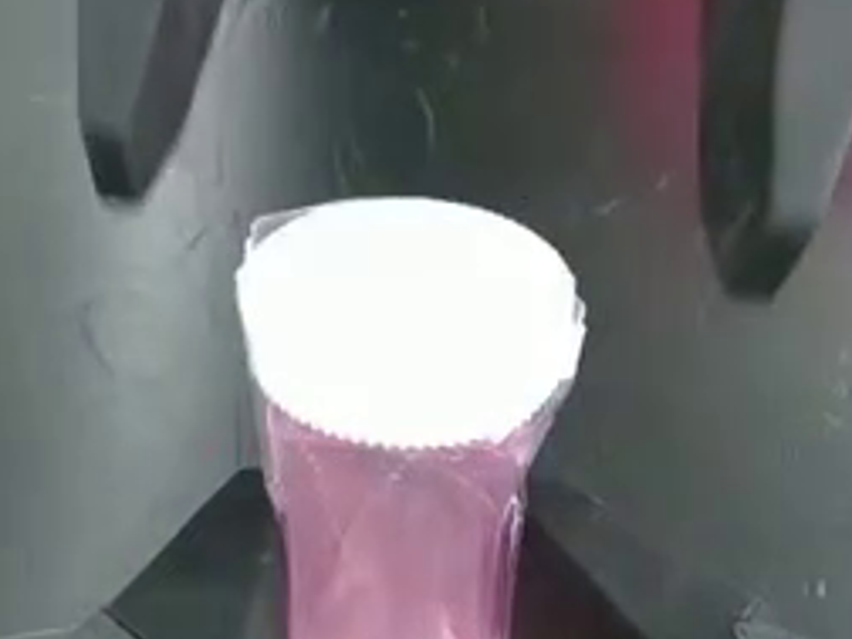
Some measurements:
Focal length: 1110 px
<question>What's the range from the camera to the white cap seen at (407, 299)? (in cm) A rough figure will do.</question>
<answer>9</answer>
